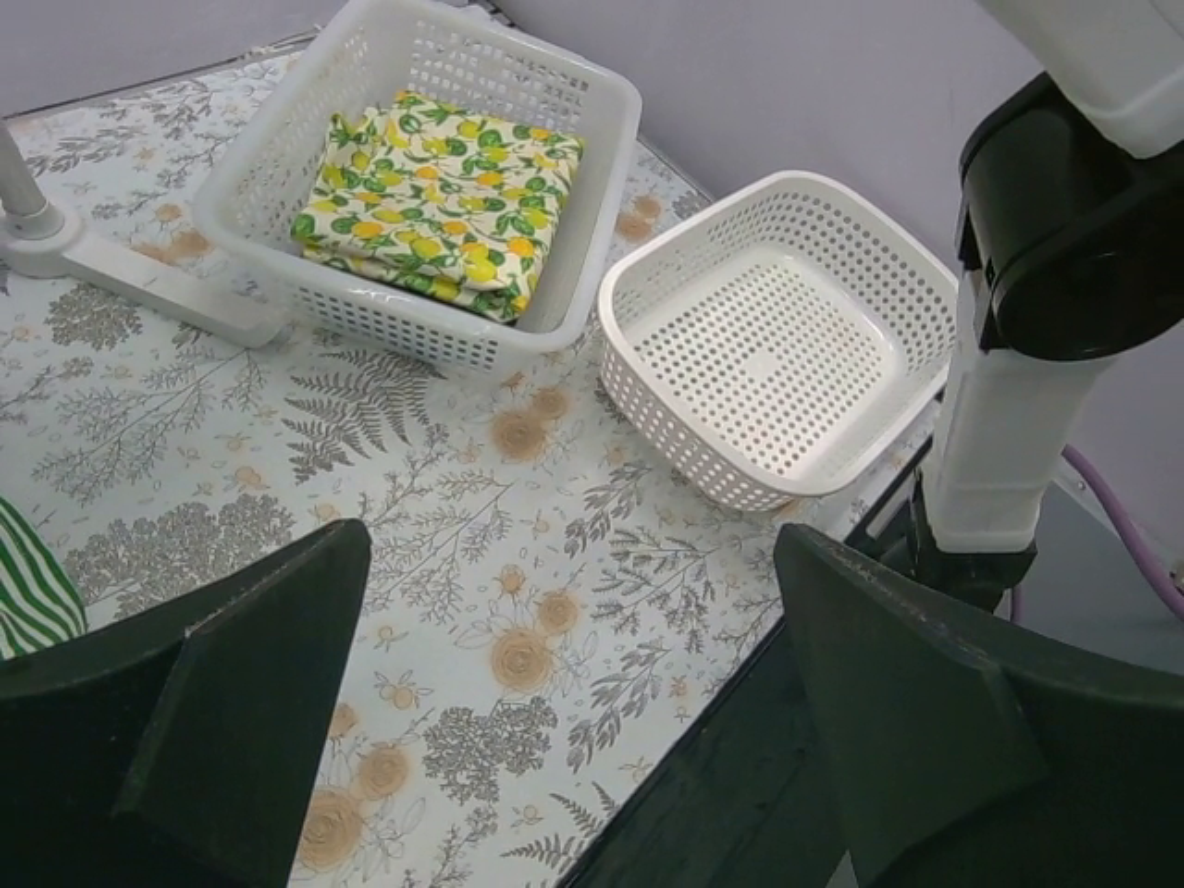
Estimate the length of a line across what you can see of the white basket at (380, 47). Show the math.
Real size ≈ 26.9 cm
Edges: (254, 116), (608, 248)
Size in the image = sqrt((608 - 254)^2 + (248 - 116)^2) = 378 px
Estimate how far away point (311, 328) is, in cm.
56.0
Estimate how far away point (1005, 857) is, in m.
0.071
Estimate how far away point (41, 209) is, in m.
0.499
